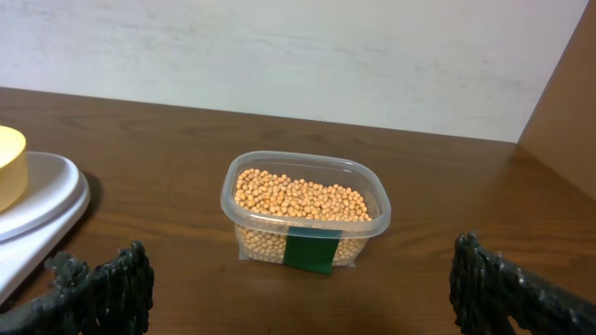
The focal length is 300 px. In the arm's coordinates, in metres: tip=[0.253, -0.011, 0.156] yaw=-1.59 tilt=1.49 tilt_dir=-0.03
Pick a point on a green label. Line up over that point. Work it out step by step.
Green label: pixel (312, 251)
Spot straight below the gripper: below the image
Error right in the image ≈ 0.029 m
Error up in the image ≈ 0.136 m
Image right, in the arm's axes = (cos(yaw), sin(yaw)) = (cos(-1.59), sin(-1.59)) = (-0.019, -1.000)
Image up, in the arm's axes = (-sin(yaw), cos(yaw)) = (1.000, -0.019)
Move = error right × image right + error up × image up = 0.029 × (-0.019, -1.000) + 0.136 × (1.000, -0.019) = (0.135, -0.032) m
Target = tip + move = (0.253, -0.011) + (0.135, -0.032) = (0.388, -0.043) m
Length of the move = √(0.135² + (-0.032)²) = 0.139 m
Lined up already (within 0.02 m)? 0.139 ≥ 0.02, so no
